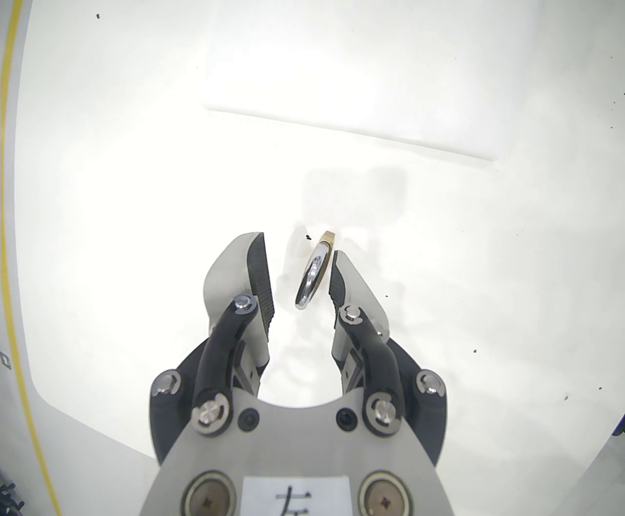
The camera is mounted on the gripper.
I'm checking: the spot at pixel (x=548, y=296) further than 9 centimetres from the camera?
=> yes
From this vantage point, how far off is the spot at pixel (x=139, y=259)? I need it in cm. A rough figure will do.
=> approx. 19 centimetres
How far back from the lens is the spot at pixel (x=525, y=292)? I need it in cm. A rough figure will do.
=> approx. 16 centimetres
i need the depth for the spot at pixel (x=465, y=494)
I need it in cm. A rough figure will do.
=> approx. 20 centimetres
